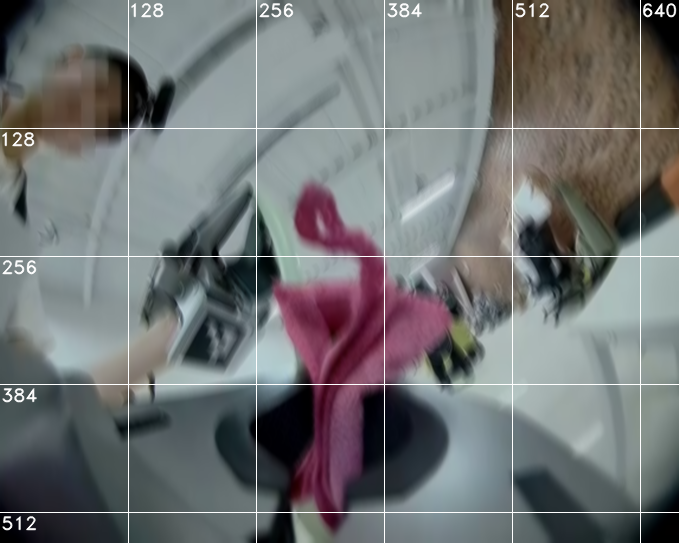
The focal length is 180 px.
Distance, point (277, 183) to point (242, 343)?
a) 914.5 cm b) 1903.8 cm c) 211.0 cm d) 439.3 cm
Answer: c
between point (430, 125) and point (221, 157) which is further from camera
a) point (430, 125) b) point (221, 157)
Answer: a
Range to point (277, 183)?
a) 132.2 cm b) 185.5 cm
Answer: b
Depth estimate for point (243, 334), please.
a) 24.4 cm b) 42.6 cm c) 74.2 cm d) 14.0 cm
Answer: d
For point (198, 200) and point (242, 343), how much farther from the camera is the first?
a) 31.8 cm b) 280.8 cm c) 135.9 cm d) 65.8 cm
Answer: c
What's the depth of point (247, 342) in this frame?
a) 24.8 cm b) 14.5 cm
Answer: b
